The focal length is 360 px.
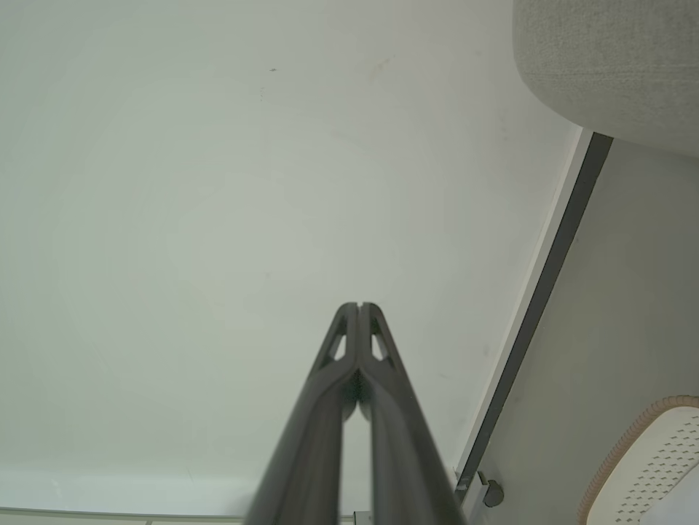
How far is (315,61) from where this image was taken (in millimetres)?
563

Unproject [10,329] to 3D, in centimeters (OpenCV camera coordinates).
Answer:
(-72.5, 14.3, 75.0)

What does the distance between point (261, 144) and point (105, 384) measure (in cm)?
68.2

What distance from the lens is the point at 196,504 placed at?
1.060 metres

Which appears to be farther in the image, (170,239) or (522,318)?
(522,318)

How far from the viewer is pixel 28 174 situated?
616 millimetres

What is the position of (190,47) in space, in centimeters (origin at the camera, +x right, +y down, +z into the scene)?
(-23.5, -31.6, 54.9)

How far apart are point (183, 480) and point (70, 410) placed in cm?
37.1

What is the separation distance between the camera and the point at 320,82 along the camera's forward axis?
57.5 cm

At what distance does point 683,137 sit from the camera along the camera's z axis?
22.3 cm

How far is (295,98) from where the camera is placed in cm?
58.5

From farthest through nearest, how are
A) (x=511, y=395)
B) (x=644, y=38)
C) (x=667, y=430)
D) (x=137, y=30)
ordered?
1. (x=511, y=395)
2. (x=137, y=30)
3. (x=667, y=430)
4. (x=644, y=38)

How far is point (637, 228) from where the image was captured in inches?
22.02

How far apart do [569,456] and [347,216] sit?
64.6 centimetres

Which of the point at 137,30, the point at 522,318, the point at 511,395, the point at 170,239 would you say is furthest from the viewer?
the point at 511,395

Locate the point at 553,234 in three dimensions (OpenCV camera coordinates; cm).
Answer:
(40.0, -5.6, 68.8)

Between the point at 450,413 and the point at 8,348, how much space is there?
1.058 m

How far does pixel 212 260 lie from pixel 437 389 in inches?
24.13

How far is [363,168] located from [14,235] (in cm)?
65.0

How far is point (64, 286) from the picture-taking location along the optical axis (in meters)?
0.712

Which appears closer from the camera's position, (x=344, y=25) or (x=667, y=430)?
(x=667, y=430)

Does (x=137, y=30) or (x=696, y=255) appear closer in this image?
(x=696, y=255)

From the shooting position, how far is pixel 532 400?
2.609ft
